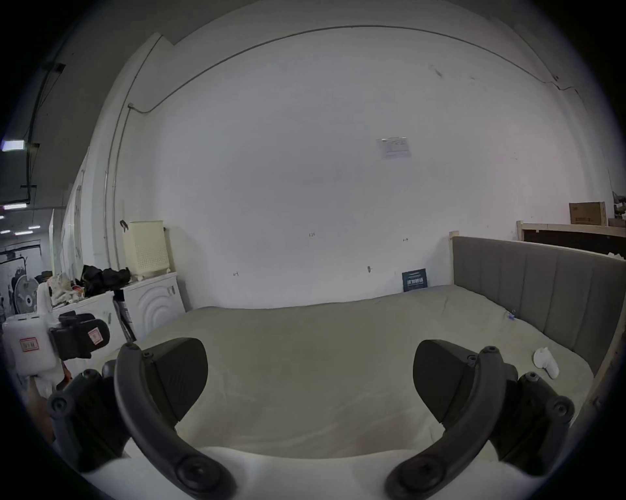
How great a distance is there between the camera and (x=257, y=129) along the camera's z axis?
1220mm

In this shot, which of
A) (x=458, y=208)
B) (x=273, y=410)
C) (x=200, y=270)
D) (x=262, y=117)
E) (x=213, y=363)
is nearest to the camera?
(x=273, y=410)

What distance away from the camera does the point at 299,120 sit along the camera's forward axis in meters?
1.164

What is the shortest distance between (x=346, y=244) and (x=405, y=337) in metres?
0.710

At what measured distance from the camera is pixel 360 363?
545mm

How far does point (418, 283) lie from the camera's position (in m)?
1.130

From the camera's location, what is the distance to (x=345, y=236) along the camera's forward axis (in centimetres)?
119.8

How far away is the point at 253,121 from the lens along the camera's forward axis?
121.7 centimetres

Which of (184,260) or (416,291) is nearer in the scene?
(416,291)

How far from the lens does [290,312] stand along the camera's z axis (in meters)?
1.136

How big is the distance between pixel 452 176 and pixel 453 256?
0.579 metres

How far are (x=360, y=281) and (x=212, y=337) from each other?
3.183ft

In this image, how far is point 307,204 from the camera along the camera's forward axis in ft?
3.997

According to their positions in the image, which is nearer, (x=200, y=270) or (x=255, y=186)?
(x=255, y=186)

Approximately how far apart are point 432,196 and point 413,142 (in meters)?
0.418

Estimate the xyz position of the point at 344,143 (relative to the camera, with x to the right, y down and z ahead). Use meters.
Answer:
(0.215, -0.744, 1.135)

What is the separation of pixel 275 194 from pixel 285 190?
0.074 metres

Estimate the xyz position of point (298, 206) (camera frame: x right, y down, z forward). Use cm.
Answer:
(-9.7, -29.8, 122.9)

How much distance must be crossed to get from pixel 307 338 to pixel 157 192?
2.024 metres

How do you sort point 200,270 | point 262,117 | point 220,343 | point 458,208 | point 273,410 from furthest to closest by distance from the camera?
point 200,270, point 262,117, point 458,208, point 220,343, point 273,410

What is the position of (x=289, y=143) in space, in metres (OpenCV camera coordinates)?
(-0.172, -0.780, 1.194)

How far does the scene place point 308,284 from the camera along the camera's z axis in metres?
1.266

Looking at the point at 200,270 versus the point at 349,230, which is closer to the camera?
the point at 349,230
